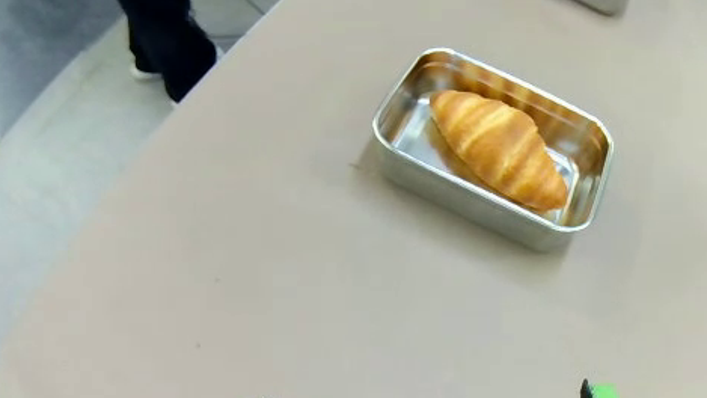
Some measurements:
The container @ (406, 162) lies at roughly 415 mm from the camera.
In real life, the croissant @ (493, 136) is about 142 mm long.
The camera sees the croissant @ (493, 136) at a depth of 431 mm.
